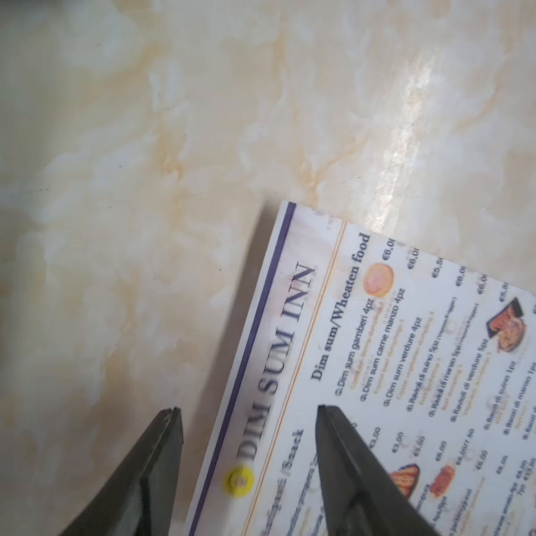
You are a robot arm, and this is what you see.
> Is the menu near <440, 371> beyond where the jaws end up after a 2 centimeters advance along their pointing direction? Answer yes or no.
Yes
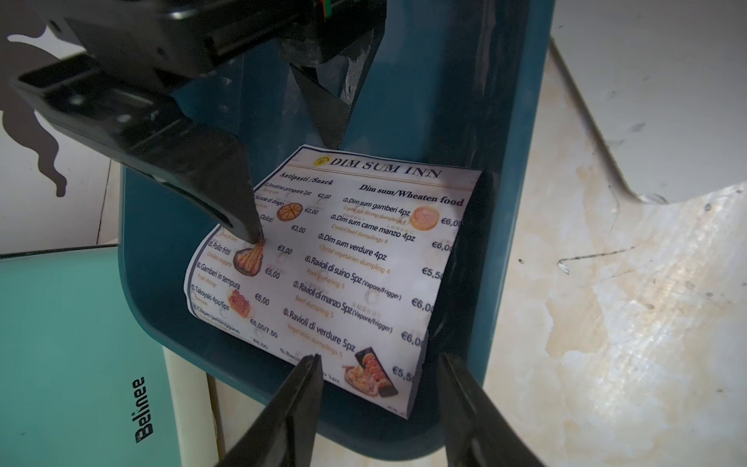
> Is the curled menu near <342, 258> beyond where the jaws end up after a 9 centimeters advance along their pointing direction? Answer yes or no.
No
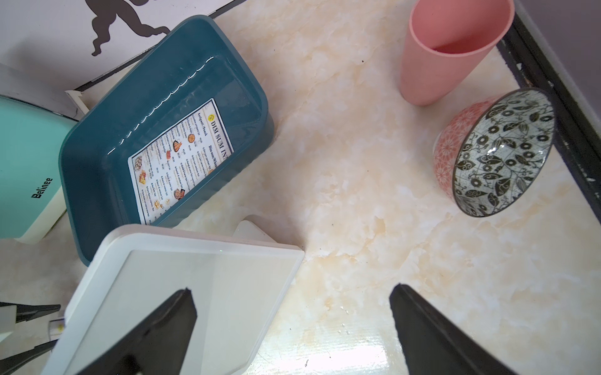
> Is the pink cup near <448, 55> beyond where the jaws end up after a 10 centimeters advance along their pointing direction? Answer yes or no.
Yes
